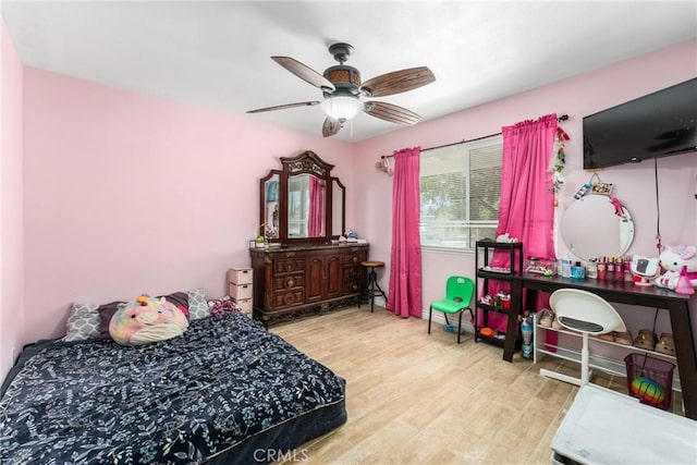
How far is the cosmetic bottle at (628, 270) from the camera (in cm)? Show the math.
Opposite edges: (627, 255), (629, 281)
Actual size ≈ 21.5 cm
Size in the image = √((629 − 627)² + (281 − 255)²) = 26 px
Focal length ≈ 300 px
Depth = focal length × actual size ÷ size in the image = 300 × 21.5 ÷ 26 = 248.1 cm
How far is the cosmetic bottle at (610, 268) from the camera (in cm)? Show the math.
Opposite edges: (610, 257), (611, 279)
Actual size ≈ 18.8 cm
Size in the image = √((611 − 610)² + (279 − 257)²) = 22 px
Depth = focal length × actual size ÷ size in the image = 300 × 18.8 ÷ 22 = 256.4 cm
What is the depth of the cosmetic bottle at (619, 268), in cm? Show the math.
Opposite edges: (618, 257), (620, 280)
Actual size ≈ 19.6 cm
Size in the image = √((620 − 618)² + (280 − 257)²) = 23 px
Depth = focal length × actual size ÷ size in the image = 300 × 19.6 ÷ 23 = 255.7 cm
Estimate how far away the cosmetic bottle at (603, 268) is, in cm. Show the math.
Opposite edges: (602, 257), (602, 280)
Actual size ≈ 20.0 cm
Size in the image = 280 − 257 = 23 px
Depth = focal length × actual size ÷ size in the image = 300 × 20.0 ÷ 23 = 260.9 cm
